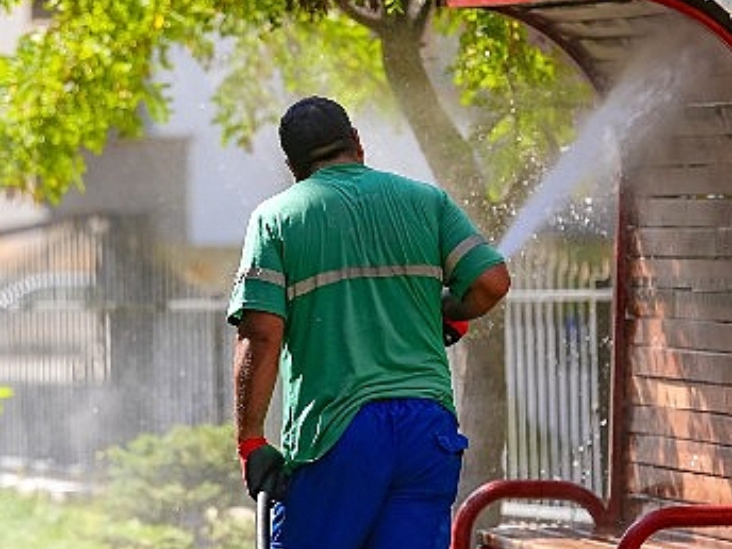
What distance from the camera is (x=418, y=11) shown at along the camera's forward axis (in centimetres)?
2606

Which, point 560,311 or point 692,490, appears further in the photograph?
point 560,311

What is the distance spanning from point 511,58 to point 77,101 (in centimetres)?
325

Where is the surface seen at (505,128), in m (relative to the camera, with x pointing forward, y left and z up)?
(26.28, -0.69, 0.72)

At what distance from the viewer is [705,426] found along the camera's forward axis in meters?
18.1

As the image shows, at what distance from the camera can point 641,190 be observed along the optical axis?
19.0 meters

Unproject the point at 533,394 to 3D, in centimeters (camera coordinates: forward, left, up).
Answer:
(3026, -95, -68)

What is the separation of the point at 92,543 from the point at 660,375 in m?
13.1

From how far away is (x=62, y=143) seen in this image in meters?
27.7

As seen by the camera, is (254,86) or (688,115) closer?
(688,115)

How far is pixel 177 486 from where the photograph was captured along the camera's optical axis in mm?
30443

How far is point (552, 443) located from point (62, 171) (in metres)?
3.53

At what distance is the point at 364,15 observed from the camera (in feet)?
84.2

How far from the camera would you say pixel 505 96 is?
2606 centimetres

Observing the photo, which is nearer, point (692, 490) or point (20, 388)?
point (692, 490)

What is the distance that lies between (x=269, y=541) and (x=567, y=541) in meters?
3.91

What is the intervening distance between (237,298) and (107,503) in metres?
18.2

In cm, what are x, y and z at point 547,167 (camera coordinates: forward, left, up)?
(2537, -87, 51)

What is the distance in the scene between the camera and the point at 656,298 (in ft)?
61.8

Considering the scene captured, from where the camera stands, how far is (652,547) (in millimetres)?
16921

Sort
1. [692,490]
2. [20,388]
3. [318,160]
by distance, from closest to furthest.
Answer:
1. [318,160]
2. [692,490]
3. [20,388]

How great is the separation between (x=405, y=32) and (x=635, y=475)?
7.07 metres

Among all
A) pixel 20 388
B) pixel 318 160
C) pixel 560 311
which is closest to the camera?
pixel 318 160
